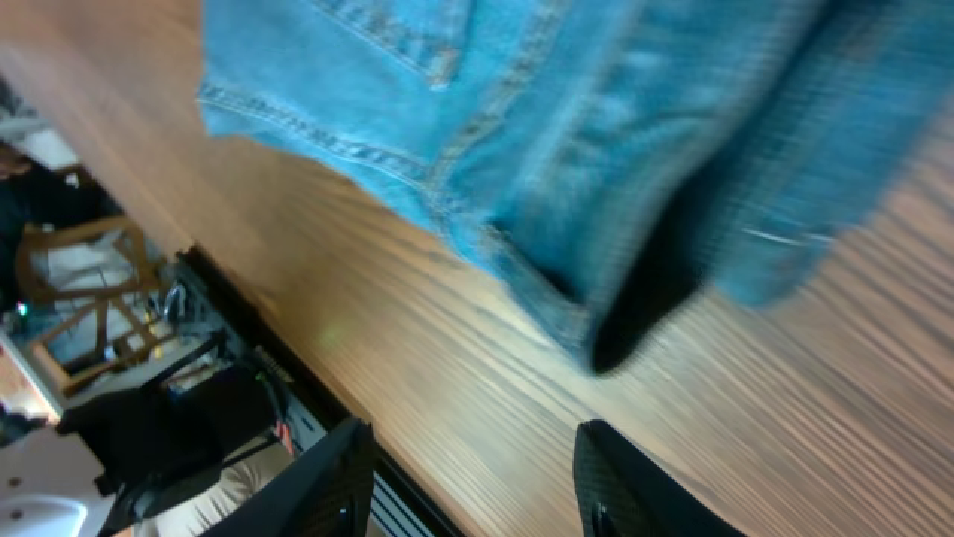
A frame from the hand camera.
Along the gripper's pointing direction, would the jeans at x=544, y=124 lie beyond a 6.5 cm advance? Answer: yes
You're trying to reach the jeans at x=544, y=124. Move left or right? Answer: right
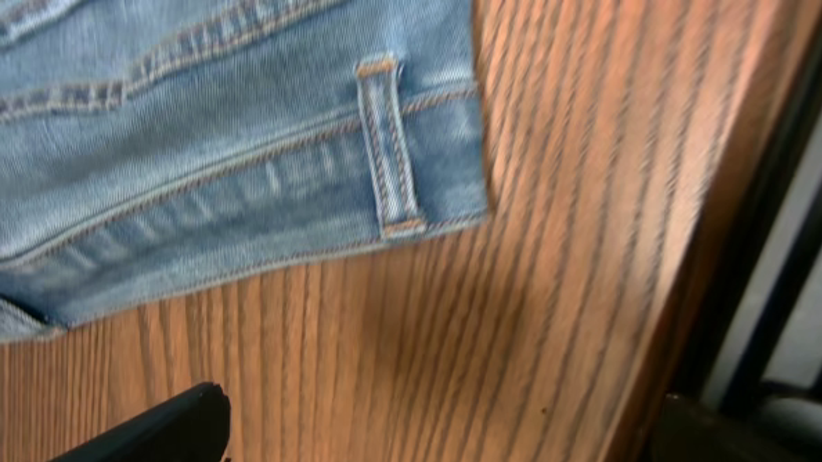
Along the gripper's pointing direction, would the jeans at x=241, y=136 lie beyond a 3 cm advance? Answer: yes
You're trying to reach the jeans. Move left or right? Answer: left
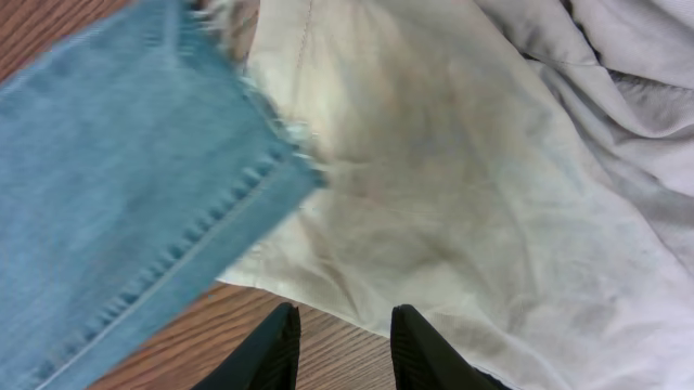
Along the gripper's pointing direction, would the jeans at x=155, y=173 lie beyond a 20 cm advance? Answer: no
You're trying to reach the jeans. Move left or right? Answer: left
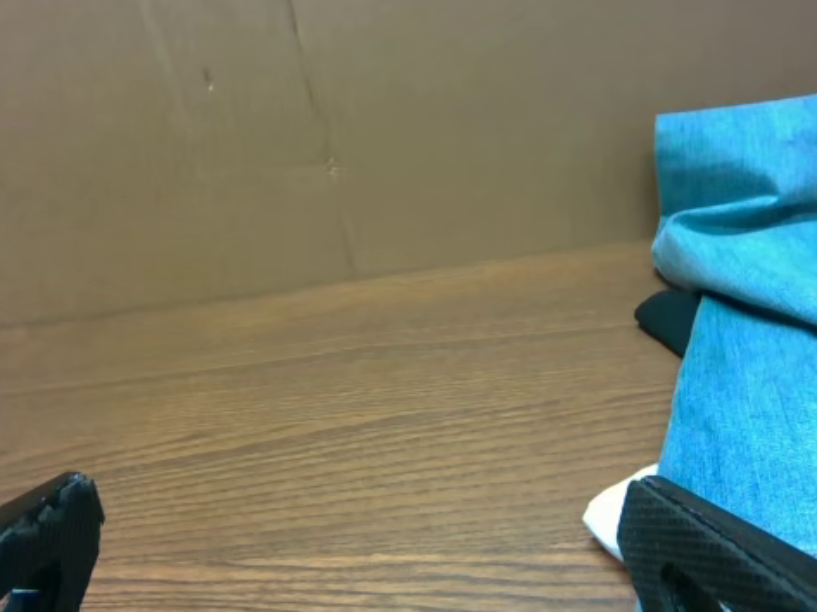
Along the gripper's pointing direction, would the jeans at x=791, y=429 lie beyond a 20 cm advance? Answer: no
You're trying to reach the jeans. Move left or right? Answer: right
